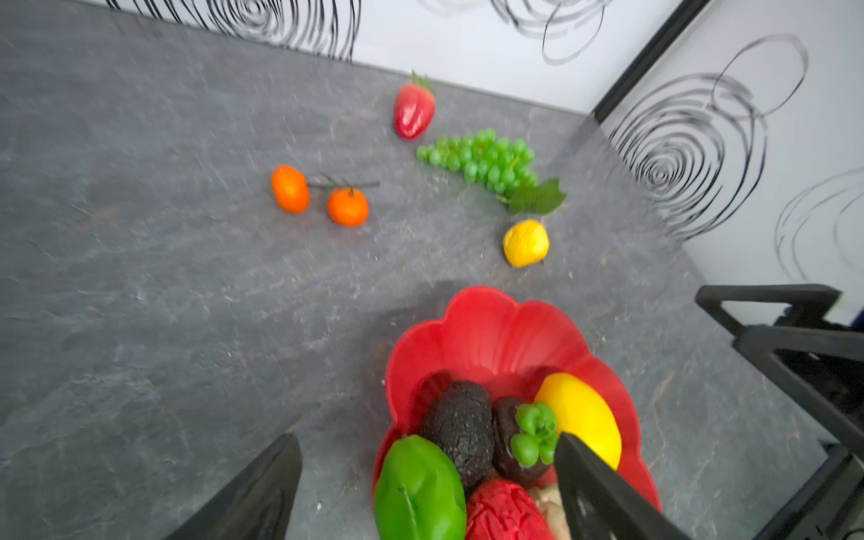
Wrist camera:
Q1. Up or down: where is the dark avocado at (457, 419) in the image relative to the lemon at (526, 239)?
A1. Down

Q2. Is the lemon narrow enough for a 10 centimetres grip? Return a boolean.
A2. True

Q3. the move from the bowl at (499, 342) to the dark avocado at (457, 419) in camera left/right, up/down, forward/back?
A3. Left 5.2 centimetres, down 3.3 centimetres, back 9.1 centimetres

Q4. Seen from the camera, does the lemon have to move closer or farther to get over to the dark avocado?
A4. Closer

